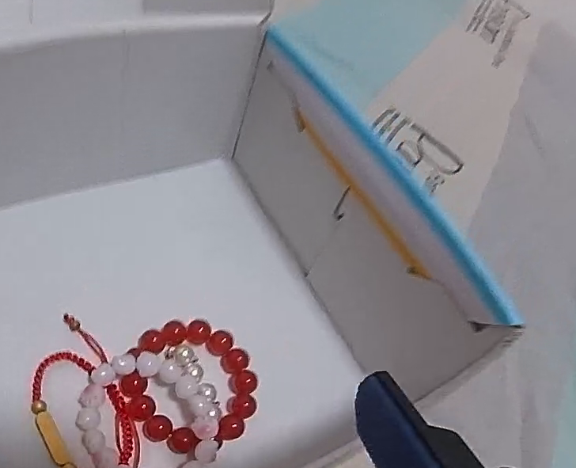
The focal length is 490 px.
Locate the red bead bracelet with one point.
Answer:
(202, 383)

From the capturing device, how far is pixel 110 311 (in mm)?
265

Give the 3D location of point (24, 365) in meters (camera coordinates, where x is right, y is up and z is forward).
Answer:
(-0.139, -0.072, 0.228)

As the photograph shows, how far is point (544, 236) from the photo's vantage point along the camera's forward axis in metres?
0.476

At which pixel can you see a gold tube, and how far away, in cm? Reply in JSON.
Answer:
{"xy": [51, 435], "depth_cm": 20.6}

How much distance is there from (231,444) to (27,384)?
115 mm

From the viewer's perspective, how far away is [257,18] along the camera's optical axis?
289 millimetres

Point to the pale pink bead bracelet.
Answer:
(112, 423)

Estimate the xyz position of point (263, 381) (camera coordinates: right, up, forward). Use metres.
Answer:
(-0.012, -0.084, 0.271)

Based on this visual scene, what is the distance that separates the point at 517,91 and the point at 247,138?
0.529 metres

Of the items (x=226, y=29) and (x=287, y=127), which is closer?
(x=226, y=29)

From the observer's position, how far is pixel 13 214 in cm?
28.2

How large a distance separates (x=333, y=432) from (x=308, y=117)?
0.182 metres

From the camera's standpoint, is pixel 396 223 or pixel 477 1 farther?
pixel 477 1

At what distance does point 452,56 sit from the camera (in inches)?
25.97

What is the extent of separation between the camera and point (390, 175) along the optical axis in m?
0.240

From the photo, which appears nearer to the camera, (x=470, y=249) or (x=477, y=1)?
(x=470, y=249)

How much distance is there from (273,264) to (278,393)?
0.089 meters

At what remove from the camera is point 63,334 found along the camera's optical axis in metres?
0.247

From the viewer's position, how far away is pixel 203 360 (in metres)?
0.266
